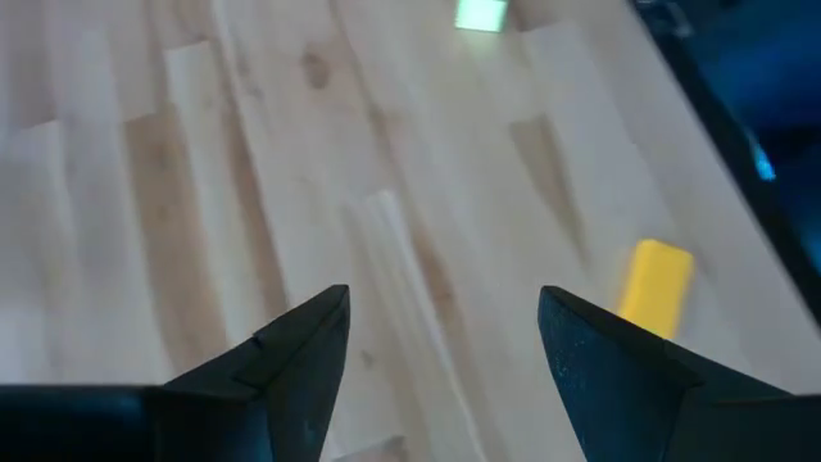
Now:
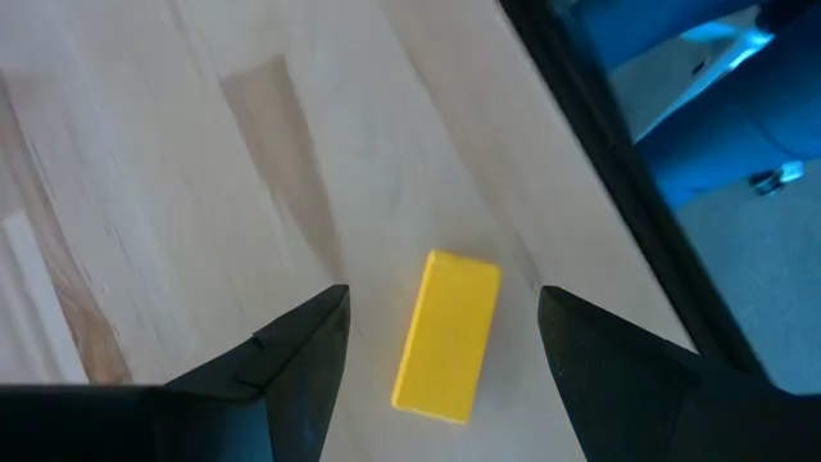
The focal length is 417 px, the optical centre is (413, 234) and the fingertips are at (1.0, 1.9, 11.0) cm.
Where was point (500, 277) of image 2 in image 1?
[688, 259]
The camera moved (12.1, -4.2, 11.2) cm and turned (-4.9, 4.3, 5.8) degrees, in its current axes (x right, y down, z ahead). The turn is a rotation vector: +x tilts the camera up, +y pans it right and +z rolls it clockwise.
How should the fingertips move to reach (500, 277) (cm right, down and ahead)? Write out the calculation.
Match in image 1: (688, 259)
Lens distortion: small
With the camera's turn undone = (688, 259) rotated by (4.9, -4.3, -5.8) degrees = (645, 198)
Parallax in x = 645 - 500 = 145 px
Pixels from centre = 645 - 413 = 232 px
Depth = (focal length * move right - pixels from centre * move ahead) / parallax = (417 * 12.1 - 232 * 11.2) / 145 = (5045.7 - 2598.4) / 145 = 2447.3 / 145 = 16.9 cm
Right of the camera = (x - centre x) * depth / focal length = (500 - 413) * 16.9 / 417 = 3.5 cm
Down from the camera = (y - centre y) * depth / focal length = (277 - 234) * 16.9 / 417 = 1.7 cm
From the fingertips = (right, down, depth) - fingertips = (3.5, 1.7, 16.9) - (1.0, 1.9, 11.0) = (2.5, -0.2, 5.9) cm
Is that point where the fingertips would close? no
